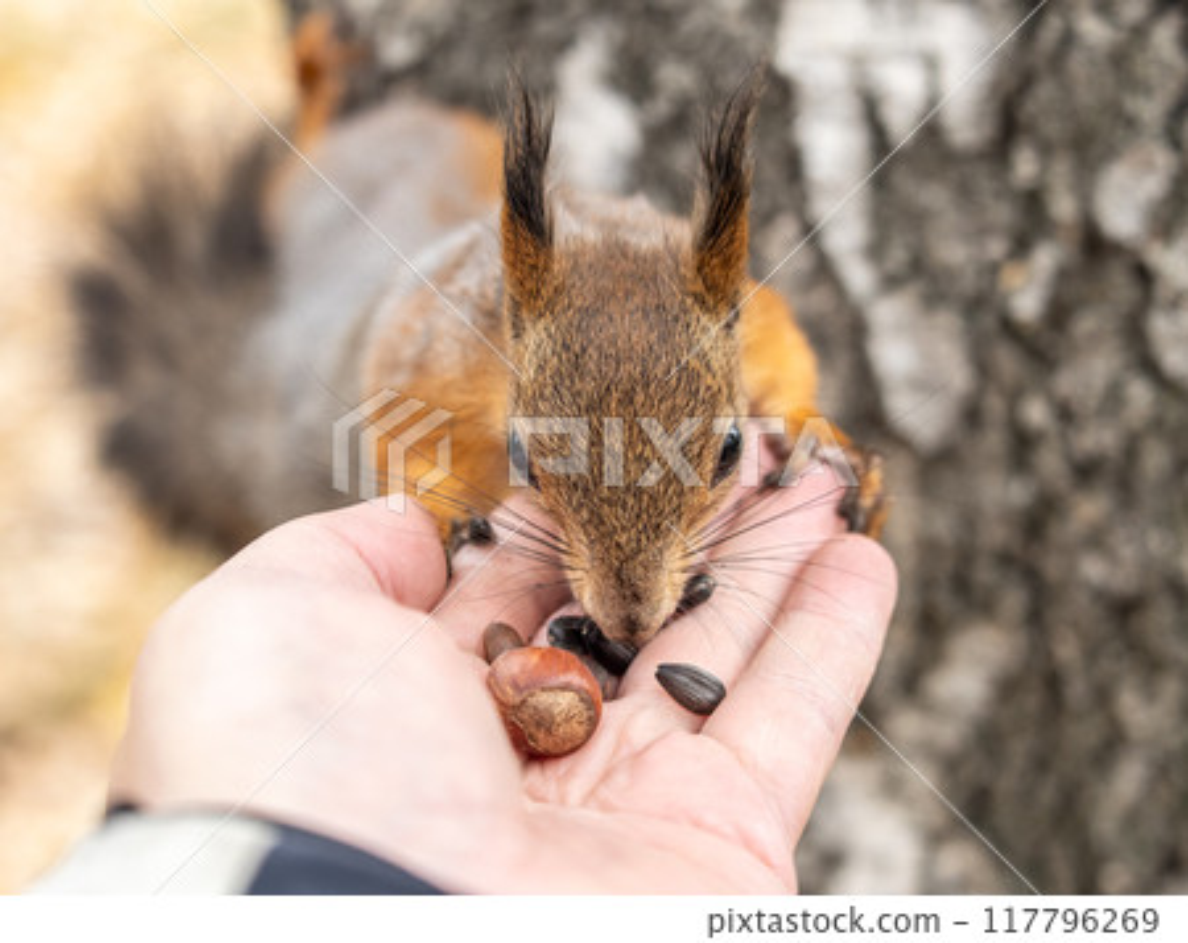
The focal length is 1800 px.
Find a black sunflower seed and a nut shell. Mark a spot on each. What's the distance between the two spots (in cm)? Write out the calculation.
Black sunflower seed: pixel (690, 688), depth ≈ 29.2 cm
Nut shell: pixel (545, 698), depth ≈ 27.3 cm
Gap across the image ≈ 2.3 cm
Depth gap = 29.2 − 27.3 = 1.9 cm
Straight-line distance = √(gap across the image² + depth gap²) = √(2.3² + 1.9²) = 3.0 cm
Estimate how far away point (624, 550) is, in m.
0.286
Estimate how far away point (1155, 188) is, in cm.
33.9
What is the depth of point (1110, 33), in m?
0.339
